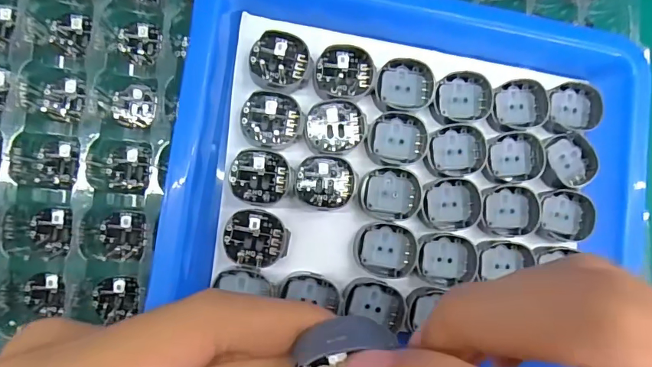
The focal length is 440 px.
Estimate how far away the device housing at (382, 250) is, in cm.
20.4
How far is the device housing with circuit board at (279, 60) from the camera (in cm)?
20.7
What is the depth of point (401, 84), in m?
0.21
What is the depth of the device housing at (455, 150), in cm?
21.4
